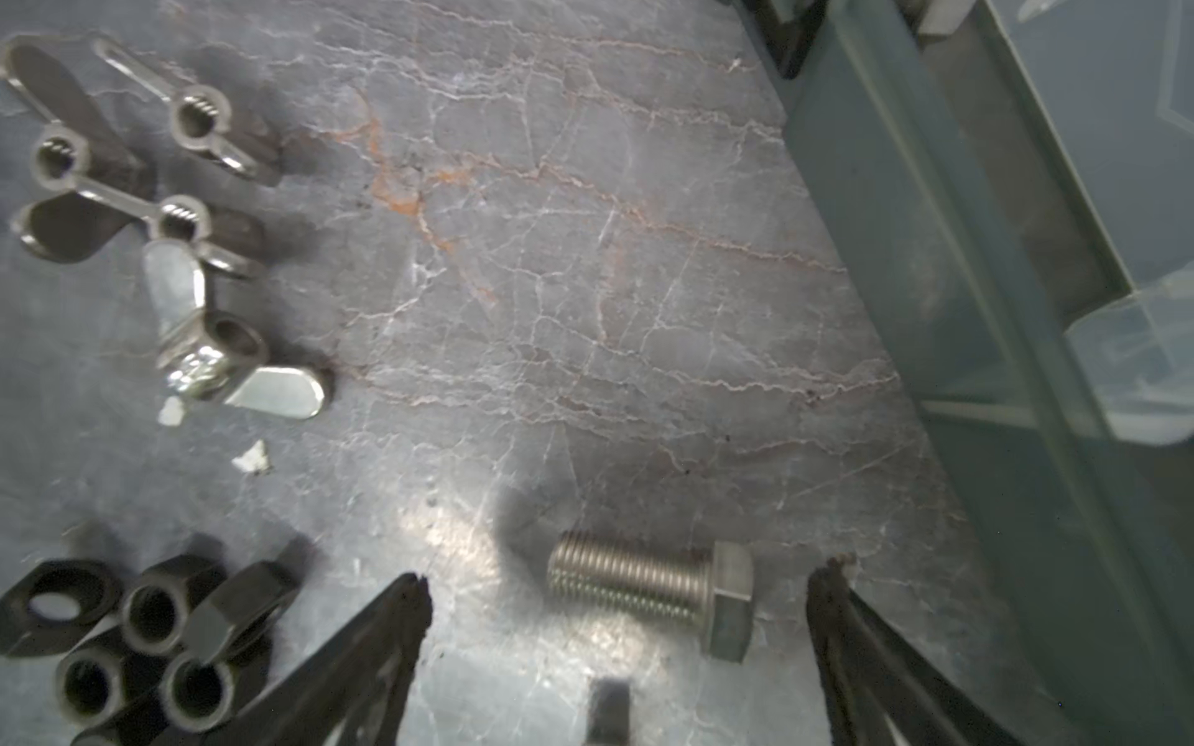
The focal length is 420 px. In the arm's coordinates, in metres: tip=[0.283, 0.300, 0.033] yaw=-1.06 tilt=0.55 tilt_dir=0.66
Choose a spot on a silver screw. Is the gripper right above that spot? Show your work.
Silver screw: pixel (653, 587)
Spot straight below the gripper: (613, 570)
Error right in the image ≈ 0.011 m
Error up in the image ≈ -0.004 m
Image right, in the arm's axes = (cos(yaw), sin(yaw)) = (cos(-1.06), sin(-1.06)) = (0.489, -0.872)
Image up, in the arm's axes = (-sin(yaw), cos(yaw)) = (0.872, 0.489)
Move = error right × image right + error up × image up = 0.011 × (0.489, -0.872) + (-0.004) × (0.872, 0.489) = (0.002, -0.012) m
Target = tip + move = (0.283, 0.300) + (0.002, -0.012) = (0.285, 0.288) m
Length of the move = √(0.002² + (-0.012)²) = 0.012 m
Lined up (within 0.02 m)? 0.012 < 0.02, so yes
